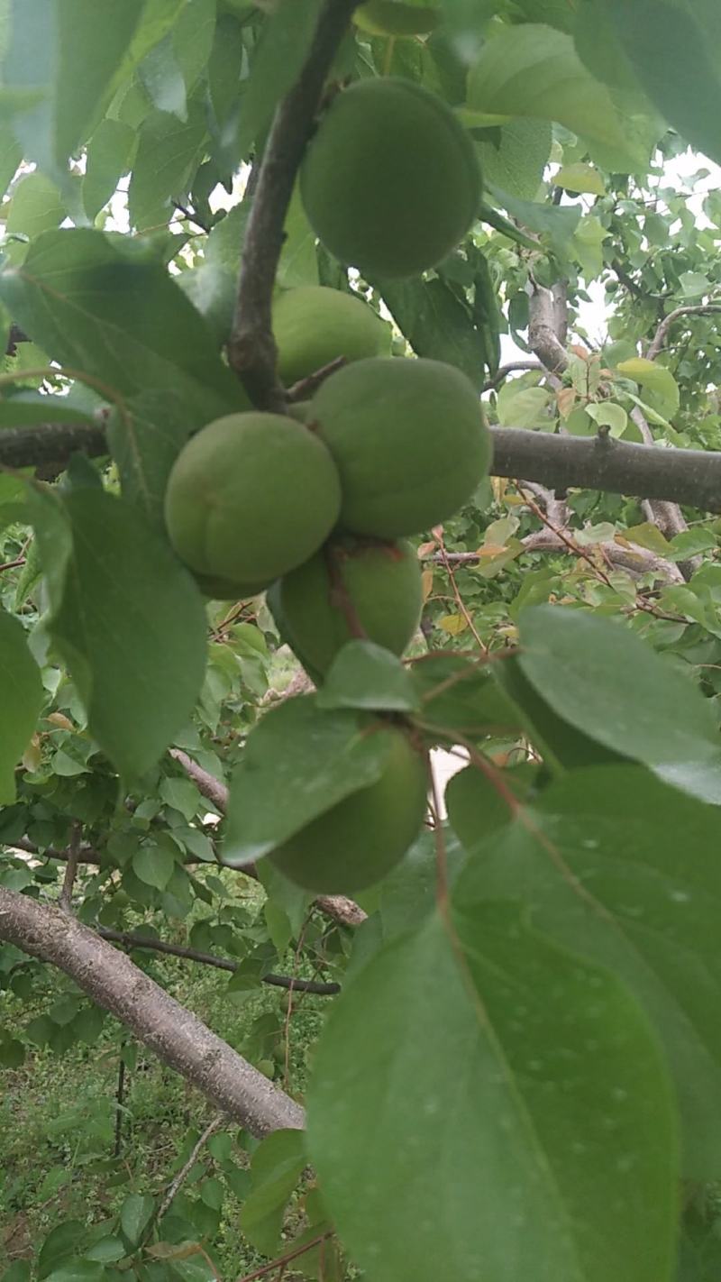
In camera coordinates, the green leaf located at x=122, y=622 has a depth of 268 mm.
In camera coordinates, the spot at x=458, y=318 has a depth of 364 mm.
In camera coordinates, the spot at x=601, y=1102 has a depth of 210 mm.
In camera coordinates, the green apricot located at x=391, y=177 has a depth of 286 mm.
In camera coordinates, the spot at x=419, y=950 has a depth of 232 mm.
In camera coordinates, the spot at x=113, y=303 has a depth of 283 mm.
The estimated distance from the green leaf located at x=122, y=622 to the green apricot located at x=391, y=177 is 110 mm.
